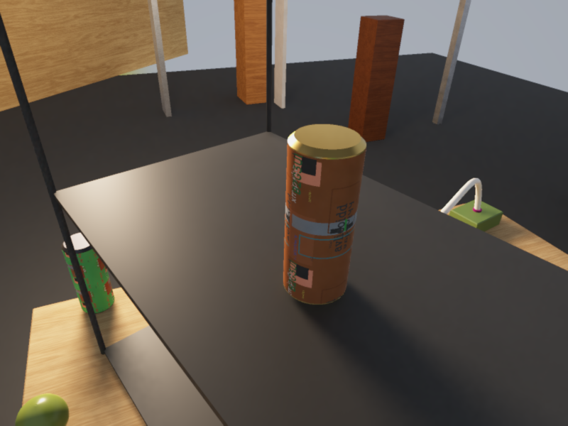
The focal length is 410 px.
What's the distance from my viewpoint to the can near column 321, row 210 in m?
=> approx. 0.274 m
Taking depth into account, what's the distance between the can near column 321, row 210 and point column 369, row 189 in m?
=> approx. 0.232 m
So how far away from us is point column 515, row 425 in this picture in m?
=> approx. 0.245 m
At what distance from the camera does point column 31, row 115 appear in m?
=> approx. 0.417 m
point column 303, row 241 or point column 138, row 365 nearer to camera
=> point column 303, row 241
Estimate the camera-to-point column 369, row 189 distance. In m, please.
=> approx. 0.491 m
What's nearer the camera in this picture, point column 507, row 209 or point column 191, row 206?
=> point column 191, row 206
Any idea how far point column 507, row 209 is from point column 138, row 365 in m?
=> approx. 2.221 m
